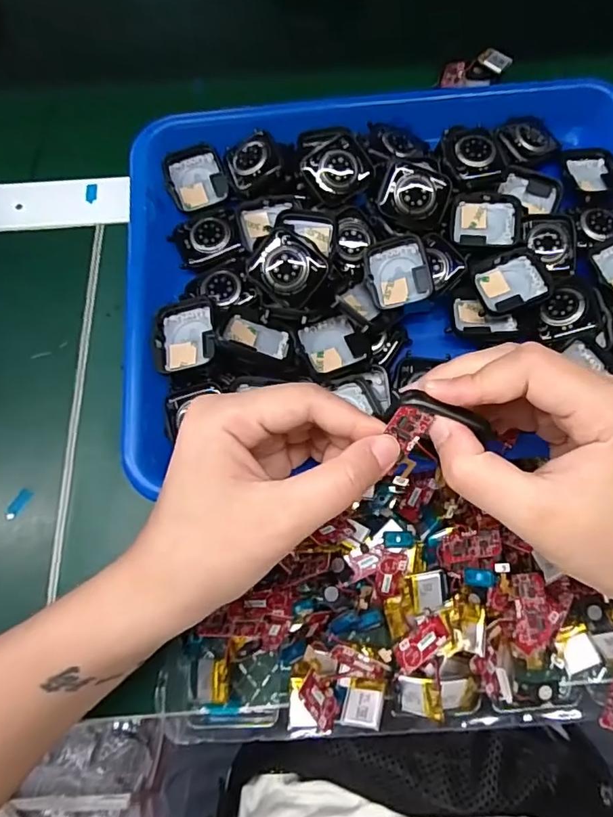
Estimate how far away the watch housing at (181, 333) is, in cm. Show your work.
Edges: (185, 302), (185, 372)
Real span ≈ 3.8 cm
Span in the image = 372 - 302 = 70 px
Focal length ≈ 510 px
Depth = focal length · real span / span in the image = 510 · 3.8 / 70 = 27.7 cm
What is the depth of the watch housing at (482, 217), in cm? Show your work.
Edges: (451, 220), (521, 220)
Real span ≈ 4.3 cm
Span in the image = 521 - 451 = 70 px
Depth = focal length · real span / span in the image = 510 · 4.3 / 70 = 31.3 cm
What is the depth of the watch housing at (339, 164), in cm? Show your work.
Edges: (311, 141), (349, 199)
Real span ≈ 4.3 cm
Span in the image = √((349 - 311)² + (199 - 141)²) = 69 px
Depth = focal length · real span / span in the image = 510 · 4.3 / 69 = 31.8 cm
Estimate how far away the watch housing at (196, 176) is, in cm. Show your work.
Edges: (186, 150), (206, 209)
Real span ≈ 4.1 cm
Span in the image = √((206 - 186)² + (209 - 150)²) = 62 px
Depth = focal length · real span / span in the image = 510 · 4.1 / 62 = 33.7 cm
